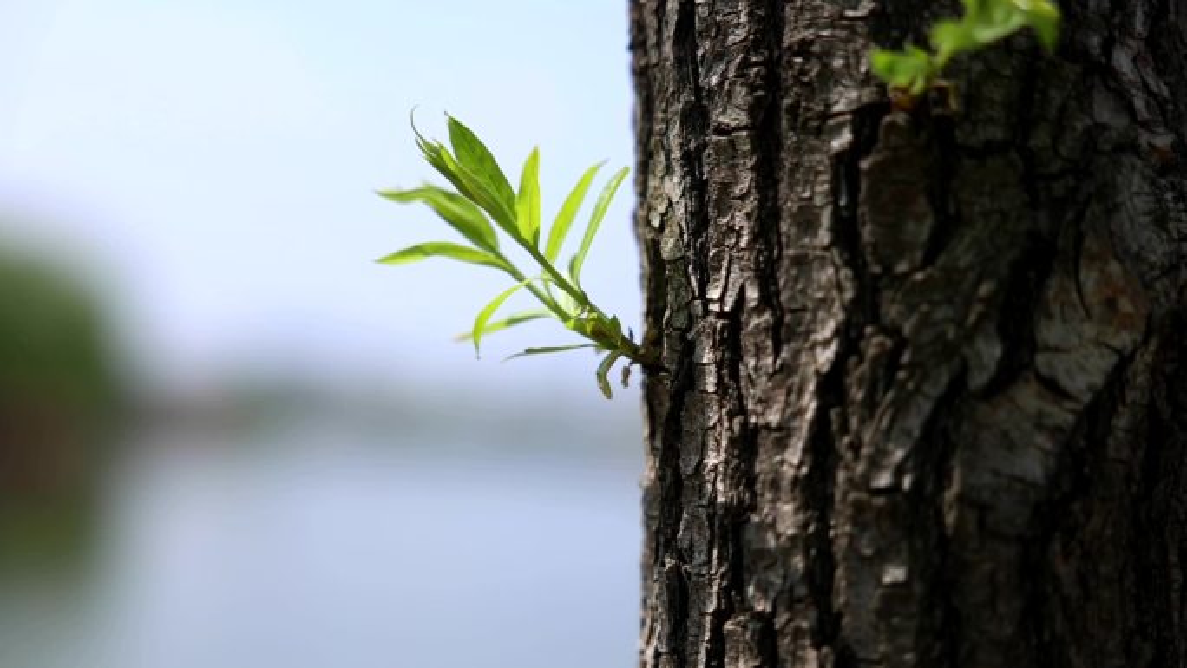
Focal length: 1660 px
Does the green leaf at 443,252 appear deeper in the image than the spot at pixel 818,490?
Yep.
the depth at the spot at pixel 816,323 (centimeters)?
About 34.9 cm.
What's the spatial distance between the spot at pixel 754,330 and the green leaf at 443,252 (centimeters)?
About 8.4 cm.
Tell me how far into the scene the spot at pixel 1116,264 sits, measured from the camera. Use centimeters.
About 34.2 cm.
